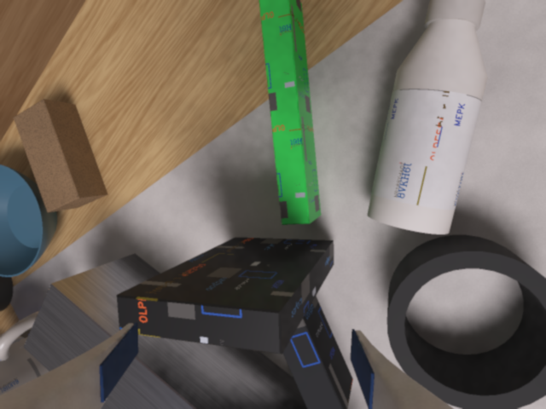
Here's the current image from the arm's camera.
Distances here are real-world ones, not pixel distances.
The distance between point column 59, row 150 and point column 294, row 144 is 8.2 inches.
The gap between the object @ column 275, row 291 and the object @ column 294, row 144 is 0.7 inches.
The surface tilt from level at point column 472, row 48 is 46°.
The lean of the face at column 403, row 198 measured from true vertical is 76°.
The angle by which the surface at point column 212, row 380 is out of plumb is 0°.
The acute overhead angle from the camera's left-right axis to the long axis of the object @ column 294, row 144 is 84°.
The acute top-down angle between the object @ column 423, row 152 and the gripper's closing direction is 82°.
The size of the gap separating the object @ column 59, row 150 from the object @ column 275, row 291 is 5.2 inches.
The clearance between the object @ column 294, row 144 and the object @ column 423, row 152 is 1.4 inches.
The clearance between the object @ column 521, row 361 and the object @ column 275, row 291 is 1.7 inches.
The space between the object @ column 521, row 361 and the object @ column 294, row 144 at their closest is 2.6 inches.
